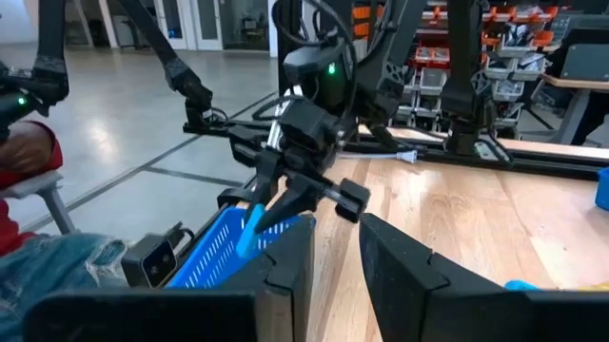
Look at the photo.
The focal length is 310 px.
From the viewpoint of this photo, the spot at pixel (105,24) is 607.8 cm away.
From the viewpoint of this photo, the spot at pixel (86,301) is 3.5 cm away.
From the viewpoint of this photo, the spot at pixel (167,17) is 573.8 cm away.
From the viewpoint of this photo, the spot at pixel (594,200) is 52.2 cm away.
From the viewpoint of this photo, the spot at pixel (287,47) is 62.4 cm away.
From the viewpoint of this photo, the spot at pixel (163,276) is 32.9 cm away.
